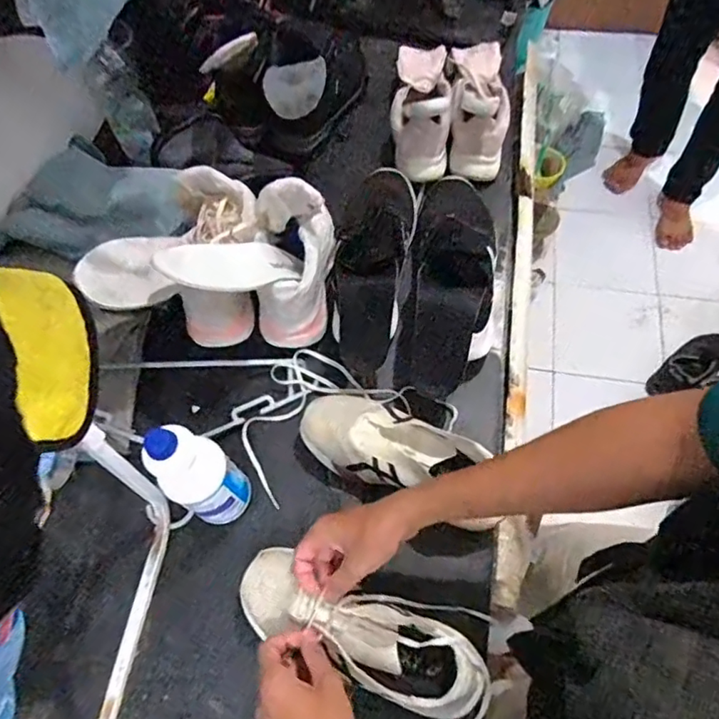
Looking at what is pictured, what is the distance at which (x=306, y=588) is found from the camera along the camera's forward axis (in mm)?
538

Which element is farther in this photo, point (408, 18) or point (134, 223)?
point (408, 18)

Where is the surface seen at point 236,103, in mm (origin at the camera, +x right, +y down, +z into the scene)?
(-193, -402, 871)

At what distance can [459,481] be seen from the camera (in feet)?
1.598

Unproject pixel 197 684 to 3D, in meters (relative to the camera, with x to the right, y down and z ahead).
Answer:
(-0.174, 0.349, 0.595)

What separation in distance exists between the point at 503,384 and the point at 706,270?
3.997ft

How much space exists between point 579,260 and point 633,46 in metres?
0.907

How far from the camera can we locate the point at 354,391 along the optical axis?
28.24 inches

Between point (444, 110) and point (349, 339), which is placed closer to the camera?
point (349, 339)

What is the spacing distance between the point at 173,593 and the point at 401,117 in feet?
2.353

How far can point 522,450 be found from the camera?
46.1cm

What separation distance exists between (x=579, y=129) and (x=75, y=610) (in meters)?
1.860

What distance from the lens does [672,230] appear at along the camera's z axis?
5.427 ft

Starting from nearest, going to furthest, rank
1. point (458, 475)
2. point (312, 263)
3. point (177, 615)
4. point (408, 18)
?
1. point (458, 475)
2. point (177, 615)
3. point (312, 263)
4. point (408, 18)

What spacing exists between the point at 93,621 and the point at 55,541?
9.9cm

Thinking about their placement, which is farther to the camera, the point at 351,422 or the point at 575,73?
the point at 575,73

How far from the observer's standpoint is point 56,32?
524mm

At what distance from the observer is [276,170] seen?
2.893ft

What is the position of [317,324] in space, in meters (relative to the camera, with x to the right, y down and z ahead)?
(-0.055, -0.046, 0.724)

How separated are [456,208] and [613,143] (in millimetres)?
1341

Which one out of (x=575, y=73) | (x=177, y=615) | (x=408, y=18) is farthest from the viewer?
(x=575, y=73)

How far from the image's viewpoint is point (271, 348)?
0.732 m

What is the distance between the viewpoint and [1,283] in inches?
13.57
